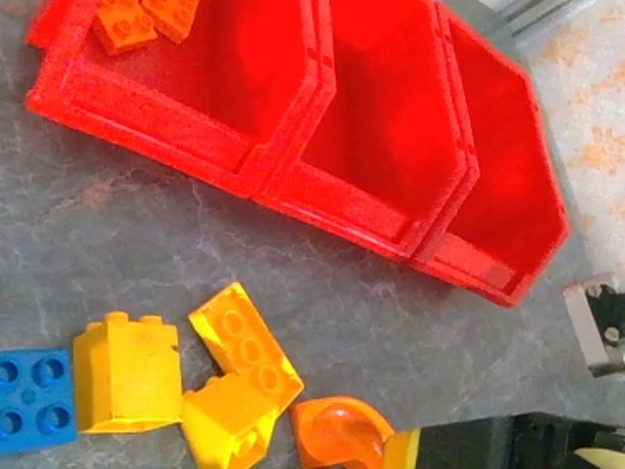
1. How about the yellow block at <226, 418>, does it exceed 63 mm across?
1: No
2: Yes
1
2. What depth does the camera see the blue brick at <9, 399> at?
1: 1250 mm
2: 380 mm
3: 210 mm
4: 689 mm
3
